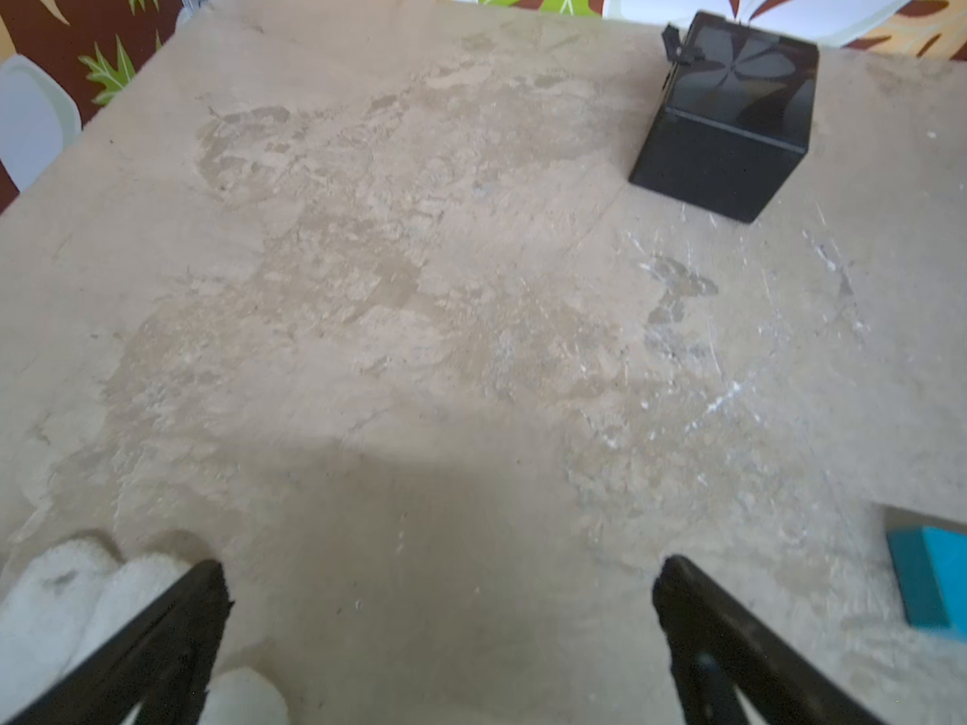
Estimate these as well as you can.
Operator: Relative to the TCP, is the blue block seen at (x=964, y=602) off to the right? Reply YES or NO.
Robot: YES
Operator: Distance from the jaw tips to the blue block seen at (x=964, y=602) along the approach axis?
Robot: approx. 26 millimeters
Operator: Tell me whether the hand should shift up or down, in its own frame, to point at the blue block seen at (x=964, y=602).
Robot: down
